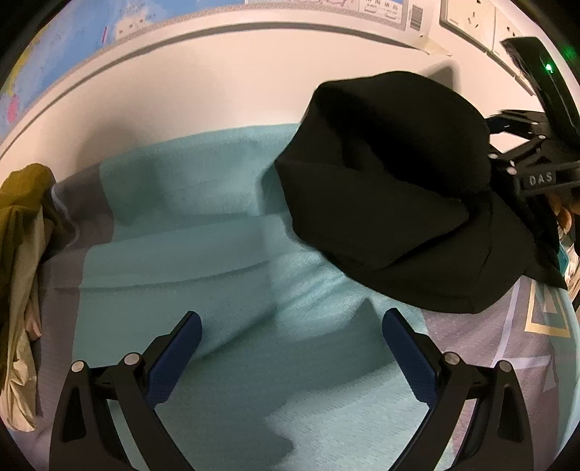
In this photo, does pixel (x=451, y=309) lie less than 20 centimeters from the point the shot was taken from?
A) No B) Yes
=> B
Depth reading at pixel (x=238, y=264)?
A) 13.1 centimeters B) 27.8 centimeters C) 6.1 centimeters
=> A
Depth of pixel (x=148, y=92) from the viewer?
A) 12.1 centimeters B) 2.6 centimeters C) 5.6 centimeters D) 26.3 centimeters
=> A
Distance, pixel (x=238, y=264) to pixel (x=179, y=166)?
A) 19.6 centimeters B) 35.3 centimeters C) 10.8 centimeters D) 6.0 centimeters
=> C
Order pixel (x=367, y=336) and pixel (x=243, y=98) by distance to the camera: which is closest?
A) pixel (x=367, y=336) B) pixel (x=243, y=98)
=> A
how far between pixel (x=451, y=309) and pixel (x=367, y=336)
A) 9.4 centimeters B) 6.4 centimeters C) 4.4 centimeters D) 3.0 centimeters
=> B
